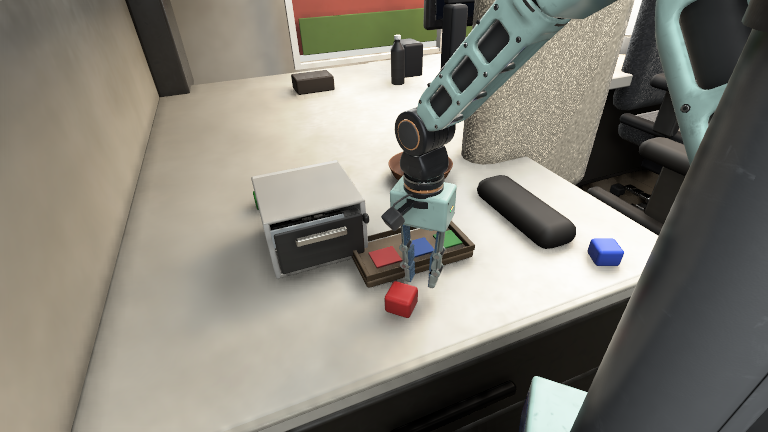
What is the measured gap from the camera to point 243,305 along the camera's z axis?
0.738 metres

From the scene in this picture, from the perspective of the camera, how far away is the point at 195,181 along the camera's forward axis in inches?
45.37

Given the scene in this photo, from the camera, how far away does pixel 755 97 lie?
9.9 cm

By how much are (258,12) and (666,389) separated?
275.7cm

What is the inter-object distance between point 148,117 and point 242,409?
1382 mm

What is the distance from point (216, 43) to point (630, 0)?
221.5 cm

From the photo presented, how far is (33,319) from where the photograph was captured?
53.5 centimetres

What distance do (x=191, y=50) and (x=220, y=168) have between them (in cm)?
158.4

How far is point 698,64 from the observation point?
268mm

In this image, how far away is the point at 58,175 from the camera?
704mm

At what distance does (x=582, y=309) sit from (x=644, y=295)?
68.4 cm

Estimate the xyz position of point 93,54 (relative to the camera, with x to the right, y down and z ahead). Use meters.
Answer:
(-0.789, -0.439, 1.064)

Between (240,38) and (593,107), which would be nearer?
(593,107)

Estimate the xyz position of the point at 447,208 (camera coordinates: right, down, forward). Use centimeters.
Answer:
(9.7, -1.1, 59.7)

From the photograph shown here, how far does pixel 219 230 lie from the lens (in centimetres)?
94.2

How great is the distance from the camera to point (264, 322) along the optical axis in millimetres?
702

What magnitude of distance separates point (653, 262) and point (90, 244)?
2.997 ft

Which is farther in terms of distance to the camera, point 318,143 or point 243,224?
point 318,143

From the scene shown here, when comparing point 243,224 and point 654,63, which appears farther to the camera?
point 654,63

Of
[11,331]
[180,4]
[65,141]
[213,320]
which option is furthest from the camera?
[180,4]

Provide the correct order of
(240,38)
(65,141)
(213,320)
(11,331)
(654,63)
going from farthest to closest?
(240,38) → (654,63) → (65,141) → (213,320) → (11,331)

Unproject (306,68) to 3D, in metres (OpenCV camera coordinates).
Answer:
(-0.509, -0.969, 2.573)

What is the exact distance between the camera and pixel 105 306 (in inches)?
29.41
